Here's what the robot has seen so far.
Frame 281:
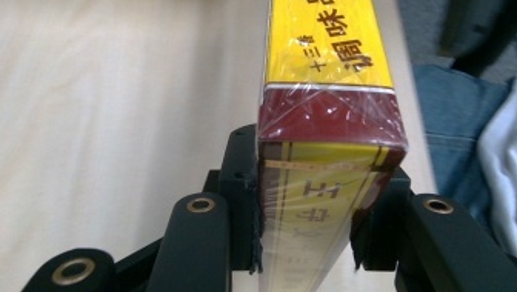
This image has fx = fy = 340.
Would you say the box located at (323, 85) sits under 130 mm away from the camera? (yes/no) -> Yes.
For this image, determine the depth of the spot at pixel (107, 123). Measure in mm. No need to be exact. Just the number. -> 216
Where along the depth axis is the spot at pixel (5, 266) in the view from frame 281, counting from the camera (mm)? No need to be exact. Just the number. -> 181
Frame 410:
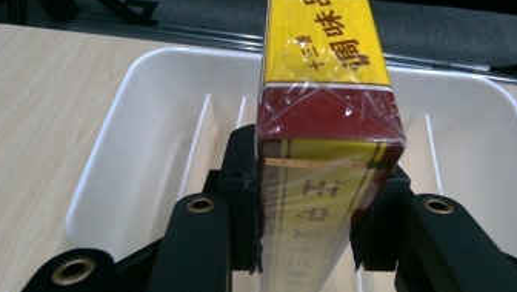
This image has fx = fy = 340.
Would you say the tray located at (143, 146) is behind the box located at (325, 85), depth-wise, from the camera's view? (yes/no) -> Yes.
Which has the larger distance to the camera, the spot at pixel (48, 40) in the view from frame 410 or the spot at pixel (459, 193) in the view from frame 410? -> spot at pixel (48, 40) in the view from frame 410
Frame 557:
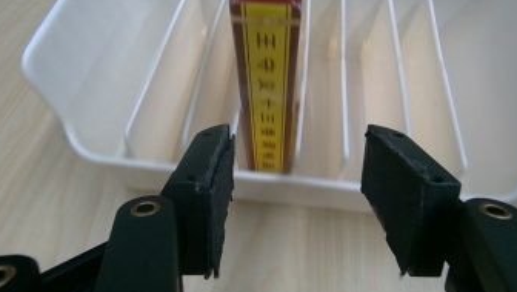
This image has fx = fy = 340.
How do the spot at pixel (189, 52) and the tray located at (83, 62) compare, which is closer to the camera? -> tray located at (83, 62)
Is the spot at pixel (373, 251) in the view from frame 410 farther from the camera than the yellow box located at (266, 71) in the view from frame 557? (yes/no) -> No.
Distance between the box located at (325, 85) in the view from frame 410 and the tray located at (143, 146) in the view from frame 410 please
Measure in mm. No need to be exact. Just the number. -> 188
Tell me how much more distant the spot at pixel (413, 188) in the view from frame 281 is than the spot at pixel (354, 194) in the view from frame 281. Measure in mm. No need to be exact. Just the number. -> 143
